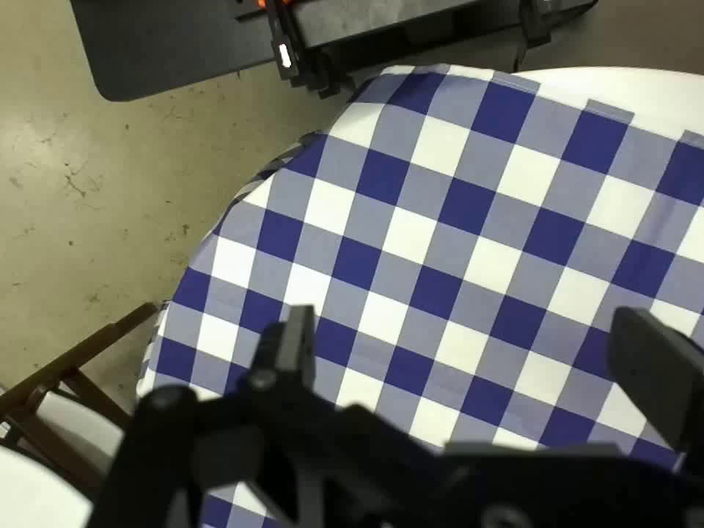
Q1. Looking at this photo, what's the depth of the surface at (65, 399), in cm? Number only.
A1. 101

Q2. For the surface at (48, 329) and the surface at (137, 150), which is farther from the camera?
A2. surface at (48, 329)

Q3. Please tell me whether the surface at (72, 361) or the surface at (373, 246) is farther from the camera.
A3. surface at (72, 361)

